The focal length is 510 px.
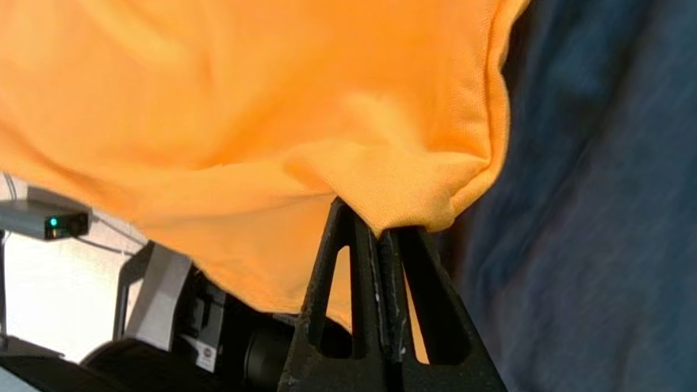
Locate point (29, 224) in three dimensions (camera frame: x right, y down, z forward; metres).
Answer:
(-0.646, 0.057, 0.996)

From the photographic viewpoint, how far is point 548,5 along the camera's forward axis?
0.470 feet

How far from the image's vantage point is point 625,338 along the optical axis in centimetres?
14.6

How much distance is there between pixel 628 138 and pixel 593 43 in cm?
2.7

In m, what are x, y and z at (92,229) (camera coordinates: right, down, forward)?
(-0.551, 0.071, 1.066)

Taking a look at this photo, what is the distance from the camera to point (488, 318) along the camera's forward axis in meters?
0.174

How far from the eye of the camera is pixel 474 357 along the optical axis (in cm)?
8.4

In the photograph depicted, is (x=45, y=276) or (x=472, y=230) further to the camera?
(x=45, y=276)

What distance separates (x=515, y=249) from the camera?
15.8cm

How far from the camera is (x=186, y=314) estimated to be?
674 millimetres

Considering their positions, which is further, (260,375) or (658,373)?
(260,375)

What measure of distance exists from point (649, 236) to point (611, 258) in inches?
0.43

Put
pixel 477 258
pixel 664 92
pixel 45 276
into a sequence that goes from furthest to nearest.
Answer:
1. pixel 45 276
2. pixel 477 258
3. pixel 664 92

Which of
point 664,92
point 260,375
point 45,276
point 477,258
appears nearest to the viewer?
point 664,92

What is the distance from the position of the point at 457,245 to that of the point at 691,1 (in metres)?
0.089

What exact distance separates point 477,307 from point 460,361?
0.297 ft

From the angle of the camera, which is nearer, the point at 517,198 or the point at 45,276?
the point at 517,198

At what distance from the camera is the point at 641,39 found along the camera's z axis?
0.135 metres

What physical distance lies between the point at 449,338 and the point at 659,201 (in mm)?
80

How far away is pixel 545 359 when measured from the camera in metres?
0.173

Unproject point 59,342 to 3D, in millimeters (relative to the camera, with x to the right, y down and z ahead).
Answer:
(-681, 346, 1150)

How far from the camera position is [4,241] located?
120.0 centimetres

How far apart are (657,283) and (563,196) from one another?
0.110 ft
